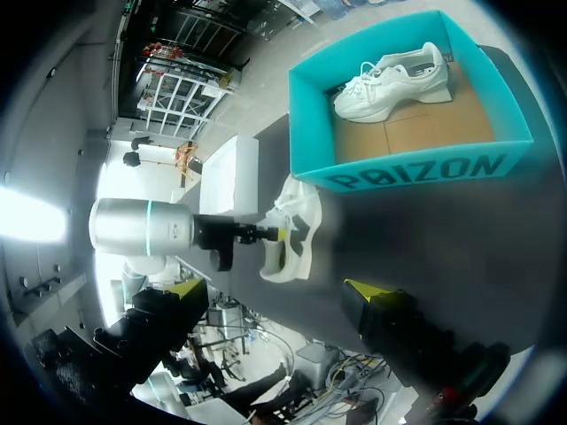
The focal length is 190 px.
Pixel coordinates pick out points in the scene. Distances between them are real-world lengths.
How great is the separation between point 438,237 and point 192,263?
4.810 feet

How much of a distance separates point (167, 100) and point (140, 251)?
14.539 ft

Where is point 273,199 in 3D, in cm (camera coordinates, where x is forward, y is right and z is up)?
(60.6, -1.4, 4.5)

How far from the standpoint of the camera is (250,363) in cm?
202.0

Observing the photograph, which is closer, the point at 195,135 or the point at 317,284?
the point at 317,284

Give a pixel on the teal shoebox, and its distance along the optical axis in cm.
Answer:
[416, 169], 21.1 cm

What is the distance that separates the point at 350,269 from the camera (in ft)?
1.270

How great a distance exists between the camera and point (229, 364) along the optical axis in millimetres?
2444

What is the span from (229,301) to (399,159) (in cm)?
245.4

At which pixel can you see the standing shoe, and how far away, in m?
[297, 234], 0.447 m

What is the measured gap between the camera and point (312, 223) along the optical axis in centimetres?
45.2

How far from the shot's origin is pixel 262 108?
83.52 inches

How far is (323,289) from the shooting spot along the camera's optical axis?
1.433 feet

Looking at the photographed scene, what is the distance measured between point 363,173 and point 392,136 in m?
0.158

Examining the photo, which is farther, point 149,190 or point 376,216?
point 149,190

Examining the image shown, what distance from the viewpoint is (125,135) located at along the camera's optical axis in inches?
131.12

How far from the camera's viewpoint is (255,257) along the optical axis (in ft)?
2.188

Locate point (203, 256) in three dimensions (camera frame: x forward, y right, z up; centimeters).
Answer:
(111.2, -47.5, -27.3)

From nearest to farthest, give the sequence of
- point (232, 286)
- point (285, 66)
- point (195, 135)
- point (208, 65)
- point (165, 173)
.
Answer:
point (232, 286) < point (285, 66) < point (208, 65) < point (165, 173) < point (195, 135)
